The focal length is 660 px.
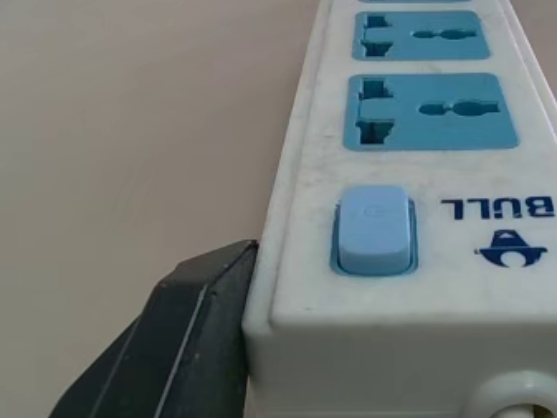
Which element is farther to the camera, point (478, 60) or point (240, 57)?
point (240, 57)

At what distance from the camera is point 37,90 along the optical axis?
24.4 cm

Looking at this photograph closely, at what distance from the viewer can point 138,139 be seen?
0.204 meters

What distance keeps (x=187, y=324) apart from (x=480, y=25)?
0.129 metres

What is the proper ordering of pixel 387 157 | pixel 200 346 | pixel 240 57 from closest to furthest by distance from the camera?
pixel 200 346 < pixel 387 157 < pixel 240 57

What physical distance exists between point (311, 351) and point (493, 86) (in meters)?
0.079

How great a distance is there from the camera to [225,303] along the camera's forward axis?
3.46 inches

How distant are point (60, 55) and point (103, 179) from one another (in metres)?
0.103

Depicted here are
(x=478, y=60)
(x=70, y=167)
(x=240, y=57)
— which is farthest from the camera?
(x=240, y=57)

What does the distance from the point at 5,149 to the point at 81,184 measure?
38mm

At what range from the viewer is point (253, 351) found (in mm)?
93

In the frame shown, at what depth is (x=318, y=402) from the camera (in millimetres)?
96

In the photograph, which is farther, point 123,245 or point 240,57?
point 240,57

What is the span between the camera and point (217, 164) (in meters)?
0.187

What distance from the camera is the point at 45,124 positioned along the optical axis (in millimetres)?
221

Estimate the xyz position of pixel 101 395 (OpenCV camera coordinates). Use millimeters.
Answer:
(-18, 19, 69)

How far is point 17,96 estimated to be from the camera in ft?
0.794

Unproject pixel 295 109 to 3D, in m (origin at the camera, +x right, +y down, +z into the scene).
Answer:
(0.004, -0.021, 0.140)

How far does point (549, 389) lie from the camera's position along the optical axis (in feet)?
0.285

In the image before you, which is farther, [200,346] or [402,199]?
[402,199]

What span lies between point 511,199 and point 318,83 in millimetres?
61

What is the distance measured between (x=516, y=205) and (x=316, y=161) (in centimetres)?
3.8

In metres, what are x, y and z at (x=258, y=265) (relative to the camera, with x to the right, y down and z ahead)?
(-0.003, 0.009, 0.100)
